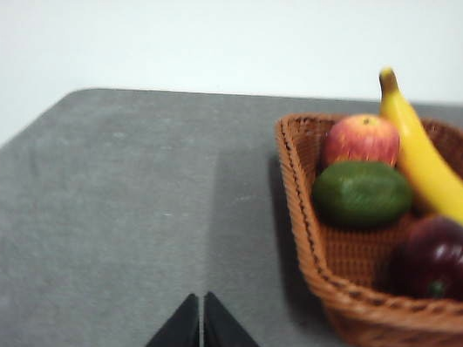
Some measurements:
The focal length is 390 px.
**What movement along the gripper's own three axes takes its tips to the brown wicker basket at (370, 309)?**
The brown wicker basket at (370, 309) is 84 millimeters right, 47 millimeters down and 65 millimeters forward.

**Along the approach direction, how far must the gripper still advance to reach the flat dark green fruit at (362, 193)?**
Around 196 millimeters to go.

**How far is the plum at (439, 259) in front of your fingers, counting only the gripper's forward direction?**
Still 108 millimeters.

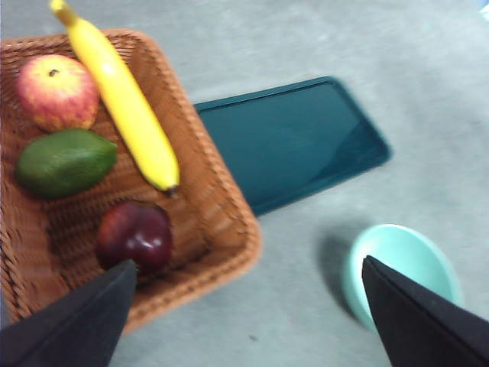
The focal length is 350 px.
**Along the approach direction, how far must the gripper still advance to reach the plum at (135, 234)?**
Around 147 millimeters to go.

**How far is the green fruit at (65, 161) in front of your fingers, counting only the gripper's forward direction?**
Still 184 millimeters.

